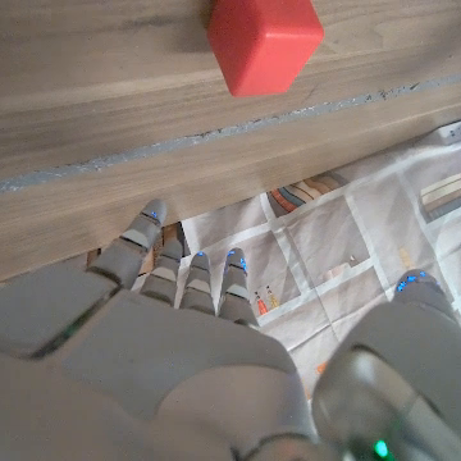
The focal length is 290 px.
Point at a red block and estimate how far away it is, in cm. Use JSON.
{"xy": [265, 32], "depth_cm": 12.8}
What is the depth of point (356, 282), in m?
0.57
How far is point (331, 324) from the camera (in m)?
0.55
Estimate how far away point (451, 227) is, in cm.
66.2
